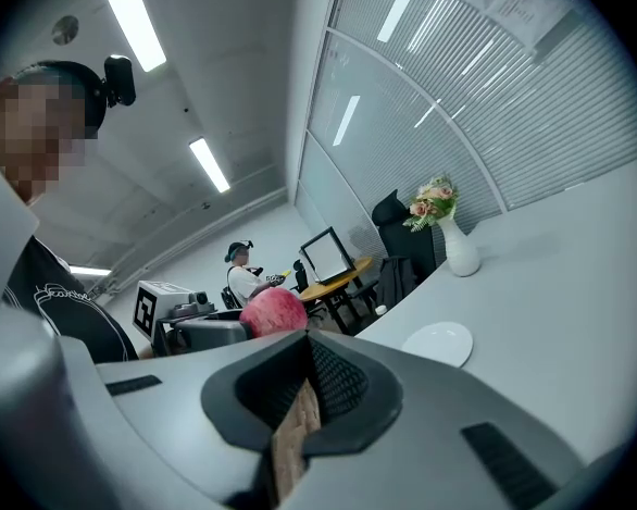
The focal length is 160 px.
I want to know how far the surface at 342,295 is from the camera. Approx. 2435 mm
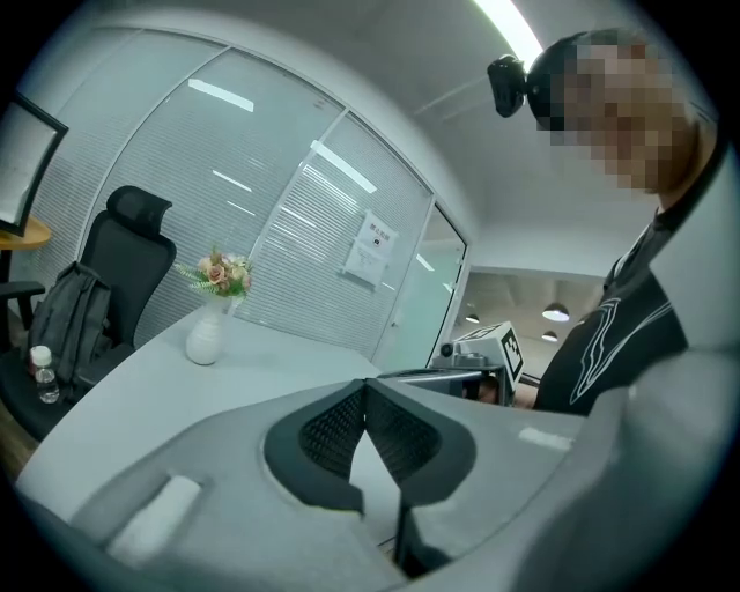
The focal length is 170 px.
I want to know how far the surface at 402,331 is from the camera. Approx. 1700 mm
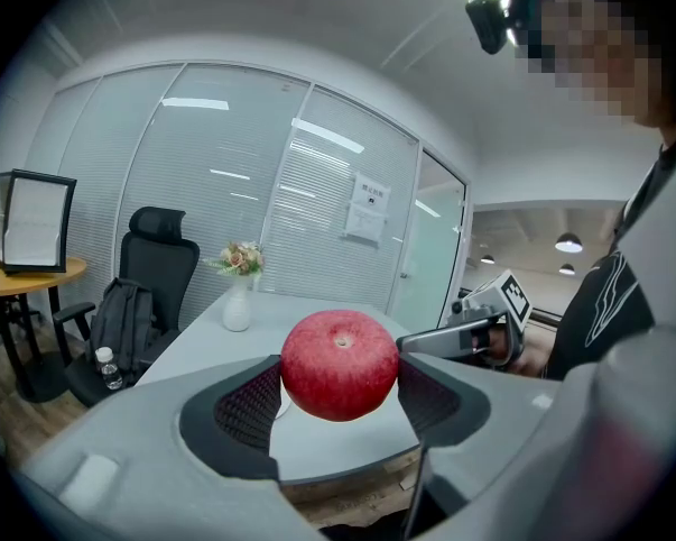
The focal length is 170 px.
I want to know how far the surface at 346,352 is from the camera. Approx. 77 mm
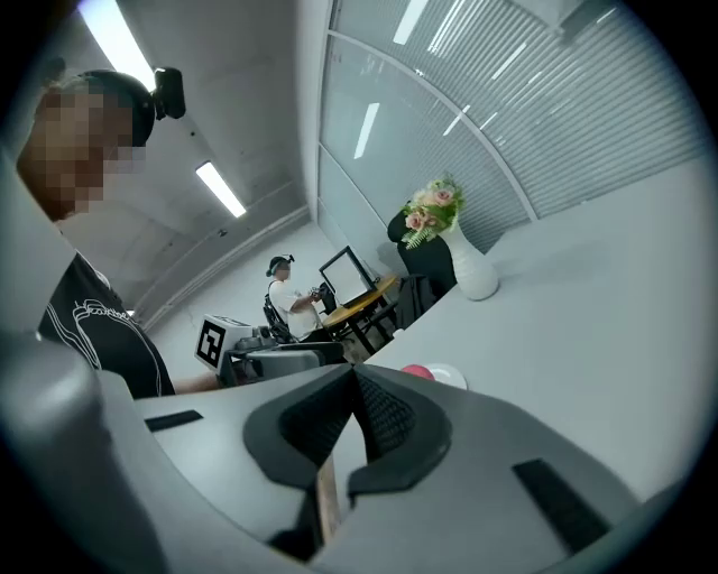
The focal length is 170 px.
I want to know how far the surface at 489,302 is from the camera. Approx. 355 mm
